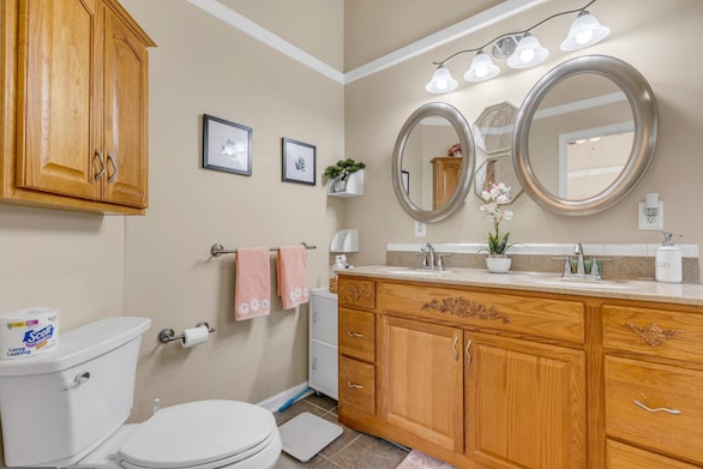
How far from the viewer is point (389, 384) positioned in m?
1.71

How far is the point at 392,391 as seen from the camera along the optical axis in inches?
66.6

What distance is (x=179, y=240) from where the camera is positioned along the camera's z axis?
172cm

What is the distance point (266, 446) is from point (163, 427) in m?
0.40

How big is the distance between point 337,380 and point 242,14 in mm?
2505

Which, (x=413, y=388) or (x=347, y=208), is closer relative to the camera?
(x=413, y=388)

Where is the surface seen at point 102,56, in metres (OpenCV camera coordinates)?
(-0.89, -0.64, 1.14)

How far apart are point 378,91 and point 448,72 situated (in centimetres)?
65

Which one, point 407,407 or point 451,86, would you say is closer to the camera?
point 407,407

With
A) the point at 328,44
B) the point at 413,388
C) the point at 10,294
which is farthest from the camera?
the point at 328,44

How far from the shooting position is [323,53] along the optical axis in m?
2.56

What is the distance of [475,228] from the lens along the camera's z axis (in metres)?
1.97

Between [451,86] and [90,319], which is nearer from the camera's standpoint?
[90,319]

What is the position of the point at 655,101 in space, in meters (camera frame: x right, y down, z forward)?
(1.43, -0.62, 1.42)

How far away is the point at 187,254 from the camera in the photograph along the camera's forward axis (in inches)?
69.0

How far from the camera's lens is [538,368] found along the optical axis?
49.0 inches

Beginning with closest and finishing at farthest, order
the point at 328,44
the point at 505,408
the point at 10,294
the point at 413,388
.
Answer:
1. the point at 10,294
2. the point at 505,408
3. the point at 413,388
4. the point at 328,44

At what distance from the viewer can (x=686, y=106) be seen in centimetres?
137

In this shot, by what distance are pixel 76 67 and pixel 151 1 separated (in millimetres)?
897

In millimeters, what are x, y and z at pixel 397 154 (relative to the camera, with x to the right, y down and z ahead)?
(354, -605, 2328)

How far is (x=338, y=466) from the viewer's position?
1594 millimetres

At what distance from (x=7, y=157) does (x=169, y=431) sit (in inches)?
39.2

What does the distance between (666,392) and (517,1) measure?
2062mm
